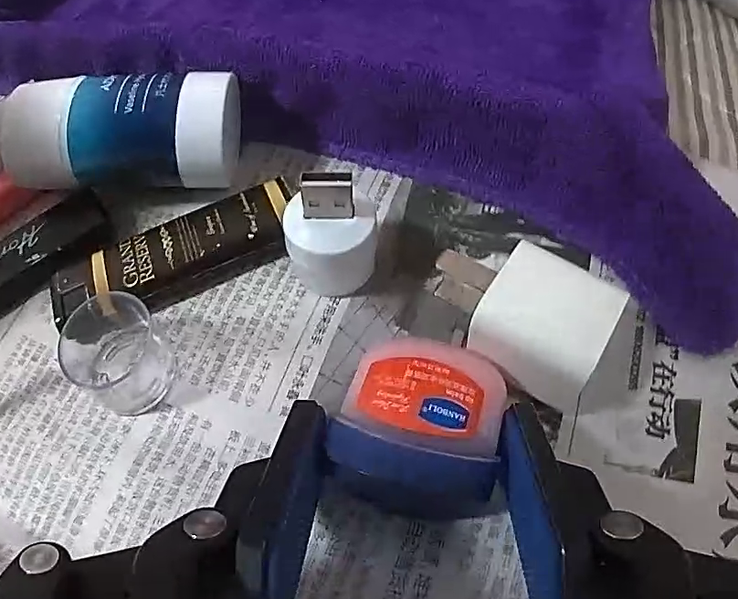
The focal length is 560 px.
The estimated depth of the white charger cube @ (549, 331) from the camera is 4 inches.
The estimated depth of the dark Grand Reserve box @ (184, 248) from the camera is 6 inches.
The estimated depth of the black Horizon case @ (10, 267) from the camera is 6 inches.
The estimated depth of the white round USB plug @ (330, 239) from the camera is 5 inches.
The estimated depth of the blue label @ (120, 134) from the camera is 6 inches.
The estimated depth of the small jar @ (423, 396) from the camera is 4 inches.
